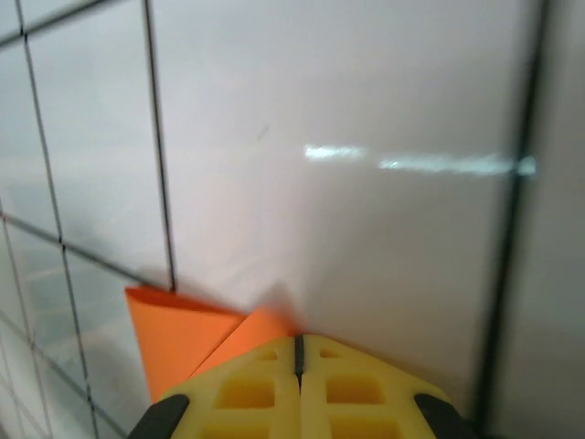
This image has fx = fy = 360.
From where this photo was taken, how far away is the surface at (15, 70)?
[A] 32.6 cm [B] 109.1 cm [C] 17.8 cm [D] 59.7 cm
Answer: C
How far away does the surface at (291, 344) sit from the point where this was shot?
[A] 8.3 cm [B] 12.2 cm [C] 5.7 cm [D] 3.9 cm
Answer: A
Along the viewing direction, how far away is the surface at (130, 369)?
[A] 9.7 cm [B] 5.6 cm [C] 16.9 cm
Answer: C
How far does the camera sit from the surface at (248, 401)?
[A] 7.3 cm [B] 11.5 cm
Answer: A
